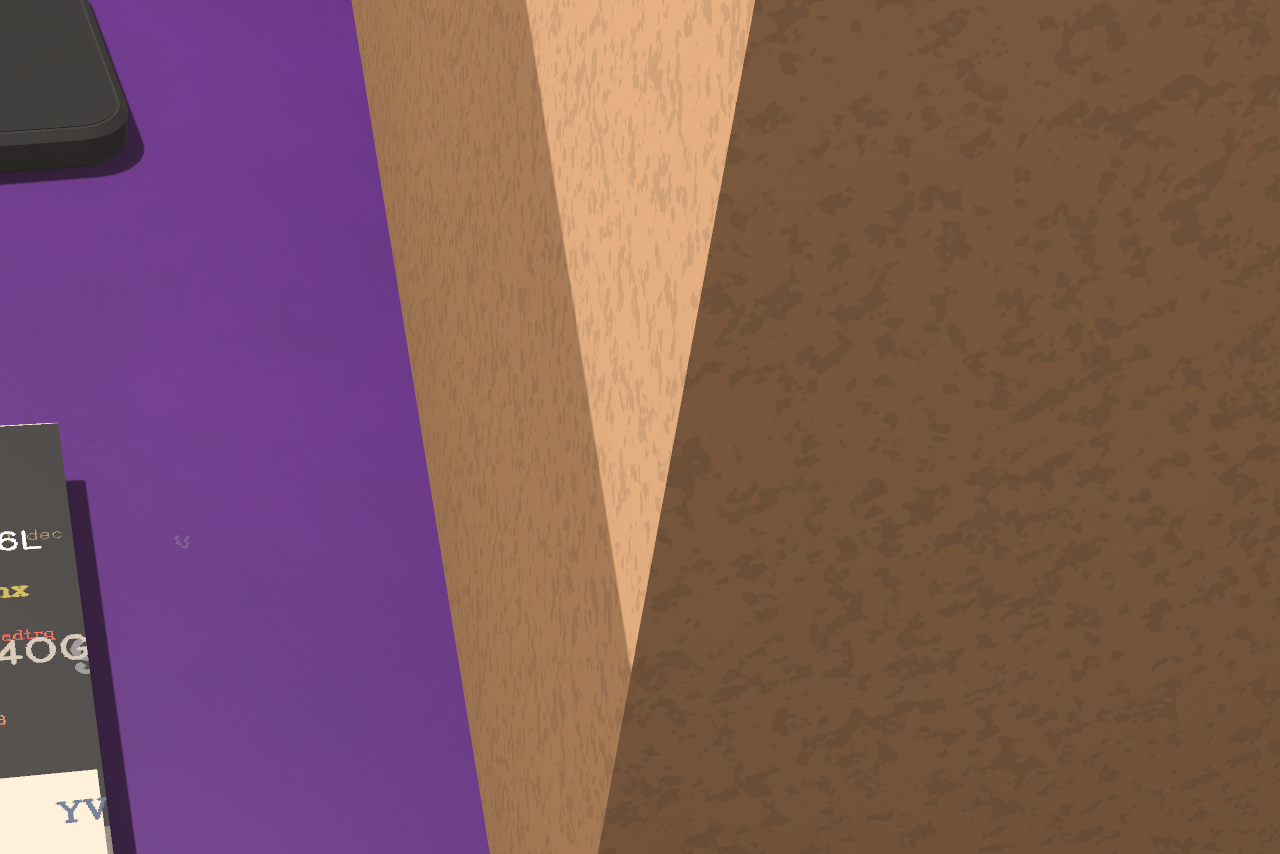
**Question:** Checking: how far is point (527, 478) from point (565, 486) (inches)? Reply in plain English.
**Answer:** Straight line: 0.9 inches.

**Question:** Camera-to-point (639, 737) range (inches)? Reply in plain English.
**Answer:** It's about 9.4 inches away.

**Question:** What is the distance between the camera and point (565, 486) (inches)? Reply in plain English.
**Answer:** About 10.4 inches from the camera.

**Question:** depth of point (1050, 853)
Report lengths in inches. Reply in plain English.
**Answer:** It's about 10.3 inches away.

